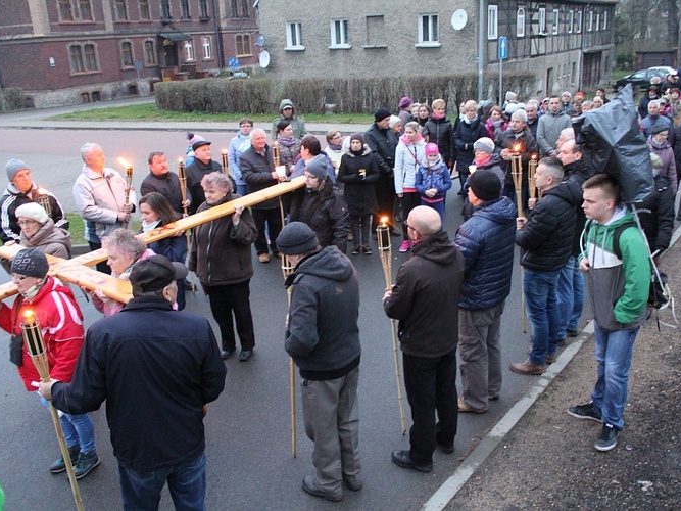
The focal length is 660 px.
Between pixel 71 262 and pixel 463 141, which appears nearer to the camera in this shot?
pixel 71 262

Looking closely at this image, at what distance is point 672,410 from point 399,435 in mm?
2274

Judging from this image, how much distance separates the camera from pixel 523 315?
7.12 meters

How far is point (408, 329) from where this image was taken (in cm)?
453

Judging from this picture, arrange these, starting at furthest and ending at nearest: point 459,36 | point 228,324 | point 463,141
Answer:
1. point 459,36
2. point 463,141
3. point 228,324

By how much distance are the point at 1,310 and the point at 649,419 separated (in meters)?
5.07

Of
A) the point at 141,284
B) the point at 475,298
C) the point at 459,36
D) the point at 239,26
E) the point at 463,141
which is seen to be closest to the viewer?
the point at 141,284

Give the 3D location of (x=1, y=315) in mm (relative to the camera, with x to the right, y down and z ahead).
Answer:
(-2458, 433, 4827)

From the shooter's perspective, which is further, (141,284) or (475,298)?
(475,298)

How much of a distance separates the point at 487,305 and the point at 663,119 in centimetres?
844

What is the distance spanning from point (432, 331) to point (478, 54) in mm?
27165

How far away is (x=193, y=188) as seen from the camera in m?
8.63

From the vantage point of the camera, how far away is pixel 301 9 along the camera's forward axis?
3281 cm

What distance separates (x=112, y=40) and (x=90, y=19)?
6.73ft

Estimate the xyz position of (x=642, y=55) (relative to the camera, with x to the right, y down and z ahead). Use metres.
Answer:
(21.91, -14.47, 47.11)

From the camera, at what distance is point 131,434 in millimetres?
3536

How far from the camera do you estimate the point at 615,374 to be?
4.75 m

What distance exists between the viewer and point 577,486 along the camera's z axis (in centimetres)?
452

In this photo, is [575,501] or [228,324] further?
[228,324]

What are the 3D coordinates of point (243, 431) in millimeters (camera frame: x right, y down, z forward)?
(-806, 1466, 5490)

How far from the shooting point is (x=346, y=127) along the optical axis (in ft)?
82.0

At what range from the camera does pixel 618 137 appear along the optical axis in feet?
14.4

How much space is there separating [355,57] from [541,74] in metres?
10.2
